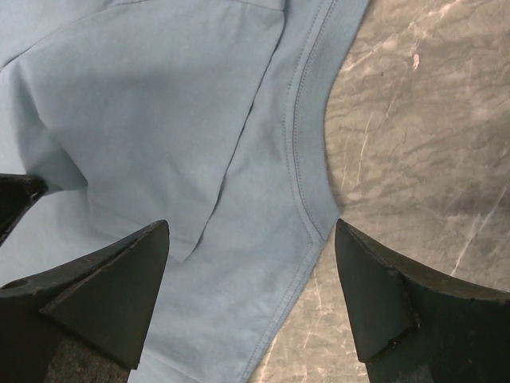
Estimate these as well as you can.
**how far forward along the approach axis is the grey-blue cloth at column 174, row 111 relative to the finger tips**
approx. 0.121 m

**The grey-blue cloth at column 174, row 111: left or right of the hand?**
left

